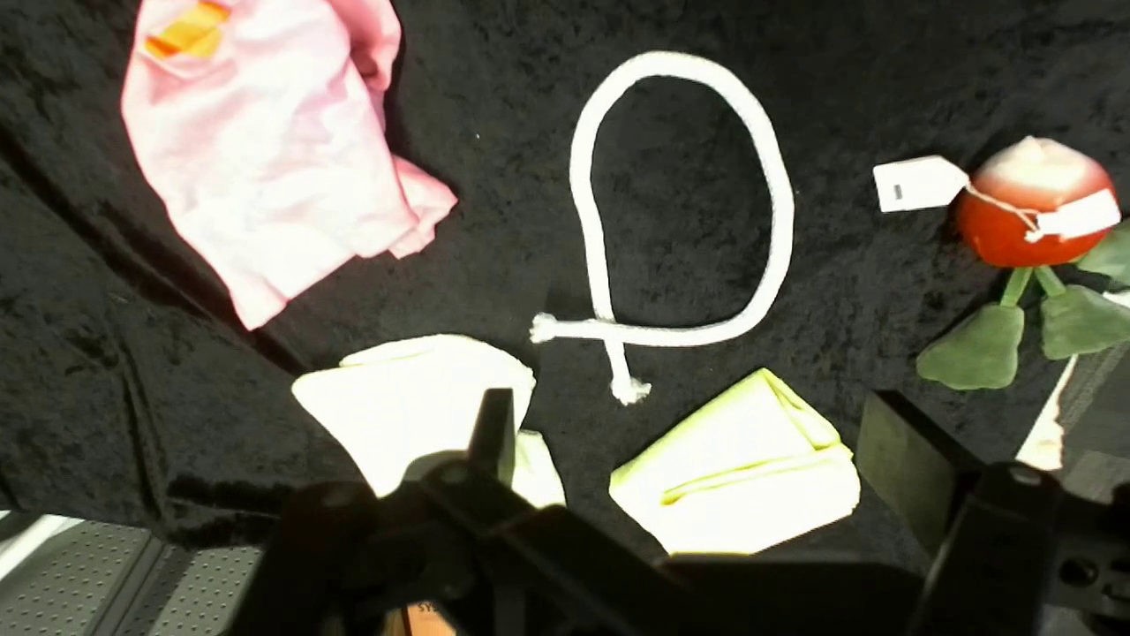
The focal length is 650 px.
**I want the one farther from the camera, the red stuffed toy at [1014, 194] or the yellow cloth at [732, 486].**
yellow cloth

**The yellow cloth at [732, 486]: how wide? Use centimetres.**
17.7

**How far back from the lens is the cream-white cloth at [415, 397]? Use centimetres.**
53.6

